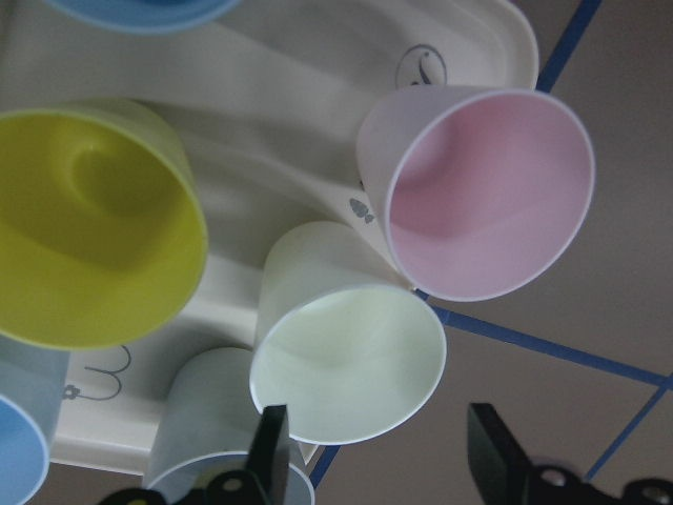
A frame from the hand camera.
the white IKEA cup located at (380,378) L-R distance from jaws: right: 0.006 m
the white IKEA cup located at (380,378) depth from viewpoint: 0.222 m
